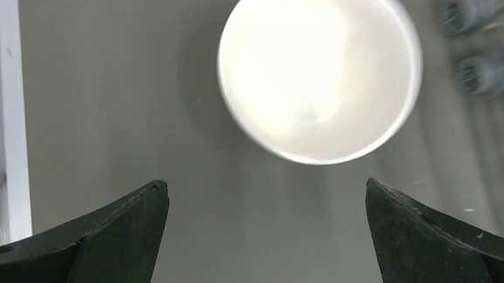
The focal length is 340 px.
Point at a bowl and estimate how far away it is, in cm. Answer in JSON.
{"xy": [319, 50], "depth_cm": 24.1}
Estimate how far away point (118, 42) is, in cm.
25.0
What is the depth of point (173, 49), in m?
0.25
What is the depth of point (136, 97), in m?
0.25
